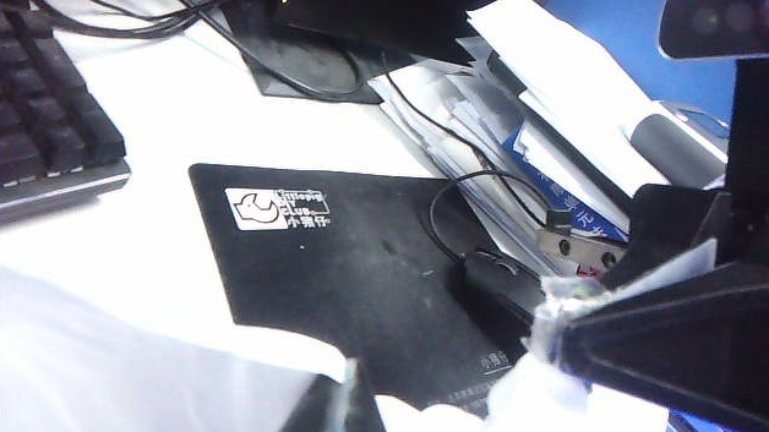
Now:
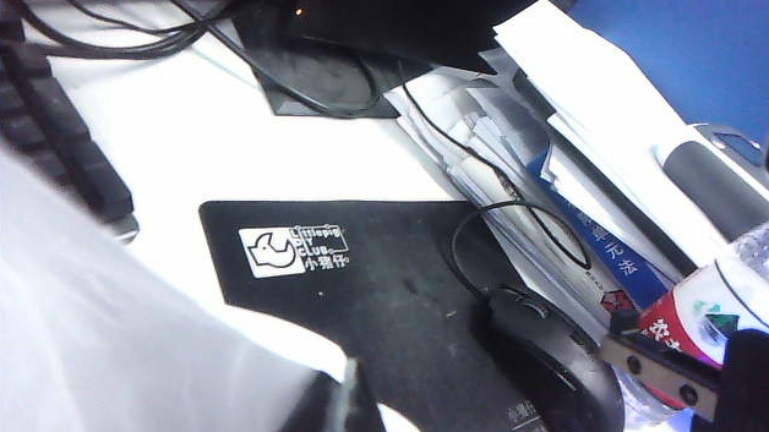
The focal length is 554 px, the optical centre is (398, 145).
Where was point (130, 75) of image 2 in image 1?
[128, 53]
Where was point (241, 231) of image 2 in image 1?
[228, 190]
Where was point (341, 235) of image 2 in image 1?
[323, 200]
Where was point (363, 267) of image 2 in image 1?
[343, 228]
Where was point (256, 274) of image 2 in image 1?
[241, 227]
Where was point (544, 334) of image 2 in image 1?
[515, 289]
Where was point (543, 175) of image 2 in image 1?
[515, 148]
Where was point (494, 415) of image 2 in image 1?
[466, 360]
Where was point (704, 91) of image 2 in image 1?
[675, 77]
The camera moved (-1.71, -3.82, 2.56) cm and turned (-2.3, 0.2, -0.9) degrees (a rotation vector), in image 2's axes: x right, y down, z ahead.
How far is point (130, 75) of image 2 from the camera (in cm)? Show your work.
Same point in image 1: (128, 53)
Lens distortion: small
Without the rotation = (128, 53) rotated by (2.3, -0.2, 0.9) degrees = (125, 26)
Shift in y = 26 - 75 = -49 px
Pixels from centre = 26 - 145 = -119 px
Depth = (focal length · move down - pixels from centre · move ahead) / shift = (554 · (-3.82) - (-119) · 2.56) / (-49) = (-2116.28 - (-304.64)) / (-49) = -1811.64 / (-49) = 37.0 cm
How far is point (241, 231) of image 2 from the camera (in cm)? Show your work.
Same point in image 1: (228, 190)
Lens distortion: small
Without the rotation = (228, 190) rotated by (2.3, -0.2, 0.9) degrees = (226, 165)
Shift in y = 165 - 231 = -66 px
Pixels from centre = 165 - 145 = 20 px
Depth = (focal length · move down - pixels from centre · move ahead) / shift = (554 · (-3.82) - 20 · 2.56) / (-66) = (-2116.28 - 51.2) / (-66) = -2167.48 / (-66) = 32.8 cm
